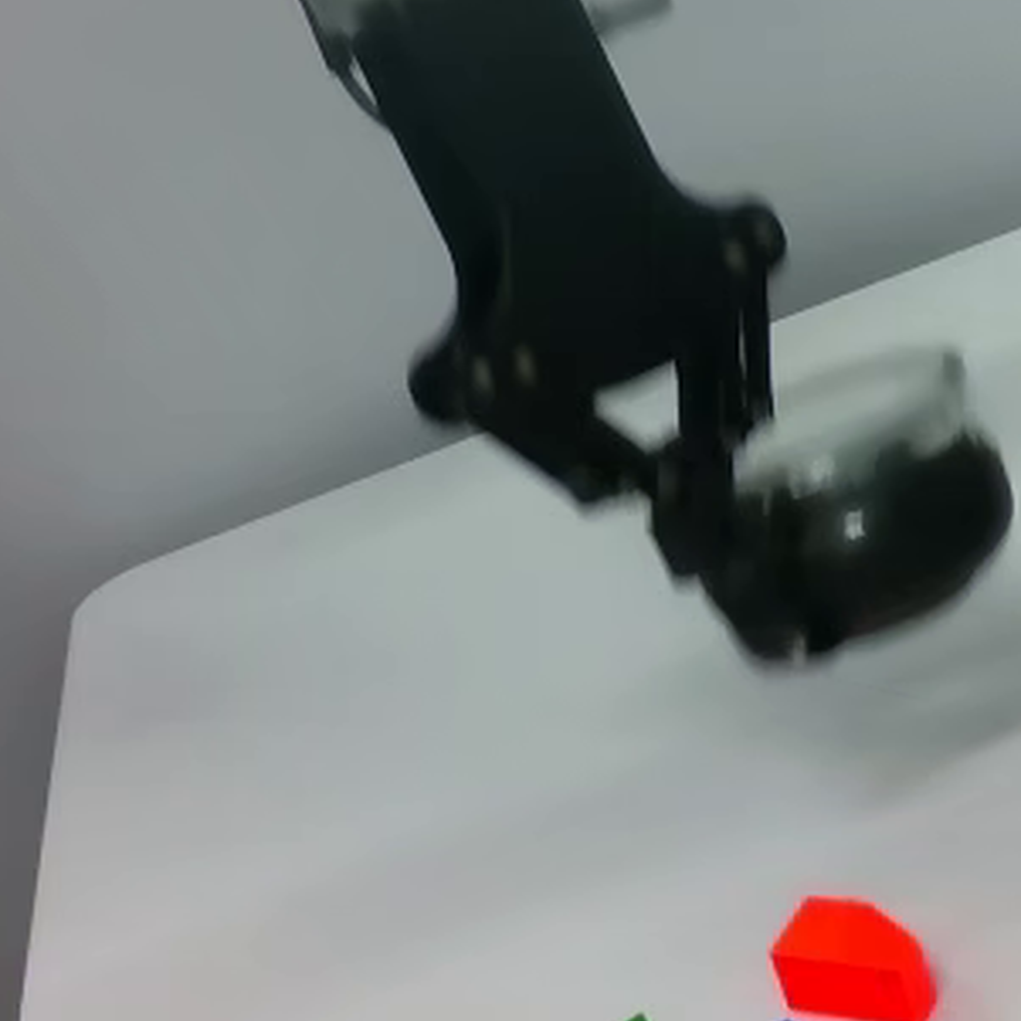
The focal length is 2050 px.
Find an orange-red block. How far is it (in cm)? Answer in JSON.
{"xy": [849, 961], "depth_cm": 43.3}
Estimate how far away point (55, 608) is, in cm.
84.5
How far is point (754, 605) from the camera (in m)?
0.44
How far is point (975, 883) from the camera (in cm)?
46.5
